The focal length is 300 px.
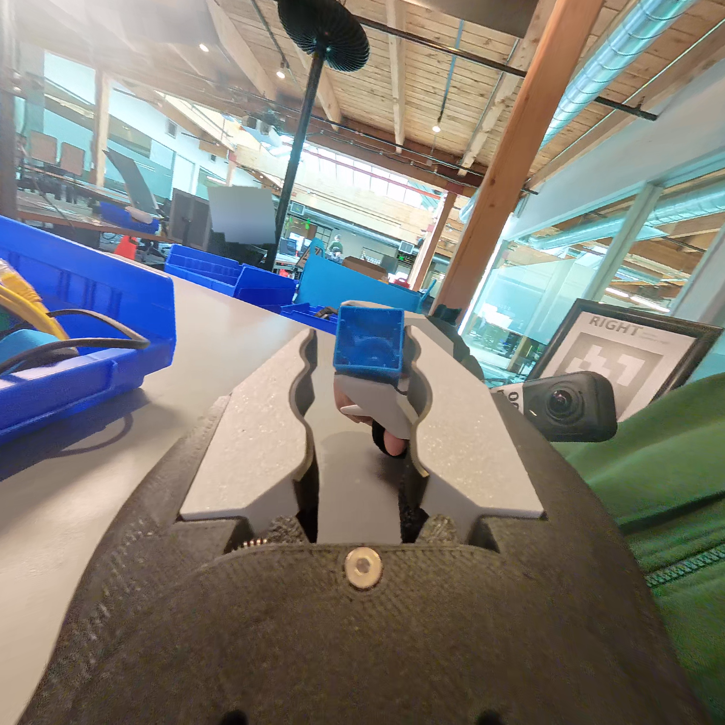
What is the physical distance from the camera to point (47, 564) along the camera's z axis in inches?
5.33

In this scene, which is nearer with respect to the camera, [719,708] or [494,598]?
[494,598]

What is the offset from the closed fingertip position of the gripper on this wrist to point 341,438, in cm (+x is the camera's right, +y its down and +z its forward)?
(-2.2, 9.4, 15.7)

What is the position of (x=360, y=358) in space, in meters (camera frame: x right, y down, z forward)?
(-0.001, -0.002, 0.145)

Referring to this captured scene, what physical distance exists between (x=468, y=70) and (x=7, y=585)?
16.079ft

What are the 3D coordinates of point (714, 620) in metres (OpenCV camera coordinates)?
(0.164, 0.120, 0.142)

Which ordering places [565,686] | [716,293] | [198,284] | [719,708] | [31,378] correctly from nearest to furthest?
[565,686] < [719,708] < [31,378] < [198,284] < [716,293]

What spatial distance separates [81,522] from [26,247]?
0.821 feet

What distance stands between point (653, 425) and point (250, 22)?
594.1 centimetres

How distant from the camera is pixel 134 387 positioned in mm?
269

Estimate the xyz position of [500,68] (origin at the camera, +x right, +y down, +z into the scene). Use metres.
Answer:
(1.173, -2.494, 2.578)

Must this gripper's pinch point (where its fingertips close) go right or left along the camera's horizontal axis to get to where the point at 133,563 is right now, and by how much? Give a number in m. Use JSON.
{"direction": "left", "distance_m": 0.041}

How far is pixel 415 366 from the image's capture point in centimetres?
10.6

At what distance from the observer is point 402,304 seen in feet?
3.047

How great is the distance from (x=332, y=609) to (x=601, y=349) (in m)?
0.777

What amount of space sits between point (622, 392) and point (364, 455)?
57.5 cm

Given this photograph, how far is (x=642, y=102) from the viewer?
2.656 metres

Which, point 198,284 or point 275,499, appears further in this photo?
point 198,284

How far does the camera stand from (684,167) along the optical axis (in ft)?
6.905

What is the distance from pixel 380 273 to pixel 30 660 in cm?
118.8

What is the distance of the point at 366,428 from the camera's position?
1.150 ft

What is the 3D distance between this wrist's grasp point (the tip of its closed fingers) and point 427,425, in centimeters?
8.0

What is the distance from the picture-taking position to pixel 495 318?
15.686 feet

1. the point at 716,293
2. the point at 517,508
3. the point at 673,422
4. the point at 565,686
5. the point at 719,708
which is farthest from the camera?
the point at 716,293

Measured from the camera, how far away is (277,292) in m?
0.875

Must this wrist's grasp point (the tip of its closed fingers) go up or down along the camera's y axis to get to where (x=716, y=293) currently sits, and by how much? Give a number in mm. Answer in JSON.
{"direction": "up", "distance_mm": 342}

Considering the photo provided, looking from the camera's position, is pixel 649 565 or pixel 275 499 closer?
pixel 275 499
